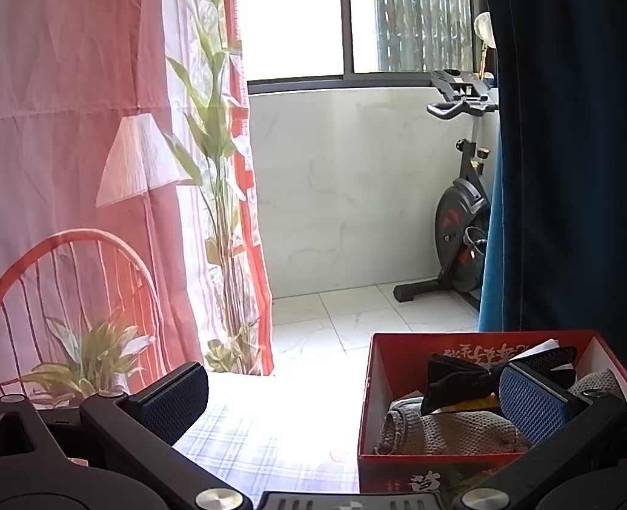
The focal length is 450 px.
Question: From the camera, how far is the point at 318,265?
(A) 227.7cm
(B) 339.2cm
Answer: A

Question: From the camera, how far is the red cardboard box @ 374,396?
(A) 48.1cm
(B) 90.5cm
Answer: A

Question: From the camera, how far is the grey knitted cloth @ 457,432?
(A) 66.7cm
(B) 40.9cm
(C) 108.7cm
Answer: B

